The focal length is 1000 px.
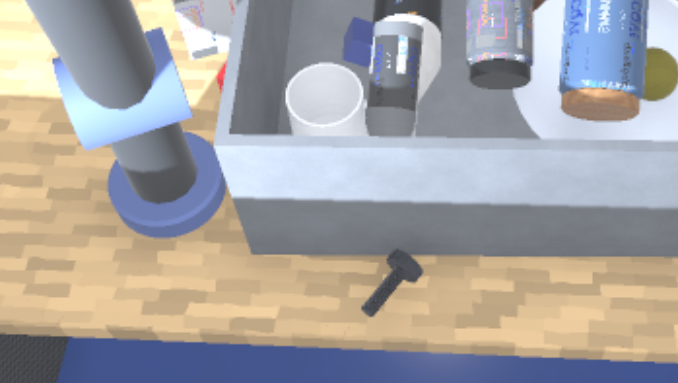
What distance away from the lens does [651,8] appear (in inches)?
42.17

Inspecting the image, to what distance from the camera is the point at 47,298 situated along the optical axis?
1077 mm

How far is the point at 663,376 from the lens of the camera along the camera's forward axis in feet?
6.025

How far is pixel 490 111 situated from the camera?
3.731ft

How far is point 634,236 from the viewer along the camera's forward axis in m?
0.997

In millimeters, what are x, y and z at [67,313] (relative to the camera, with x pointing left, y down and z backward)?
(263, 119, -1067)

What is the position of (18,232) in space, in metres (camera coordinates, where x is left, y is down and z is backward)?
(0.324, 0.039, -1.116)

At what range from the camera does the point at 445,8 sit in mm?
1213

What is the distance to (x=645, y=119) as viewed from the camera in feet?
3.329

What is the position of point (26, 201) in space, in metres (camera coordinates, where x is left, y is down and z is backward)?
(0.322, 0.008, -1.133)

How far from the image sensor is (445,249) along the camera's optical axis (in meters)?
1.047

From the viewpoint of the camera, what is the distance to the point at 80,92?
2.975 ft
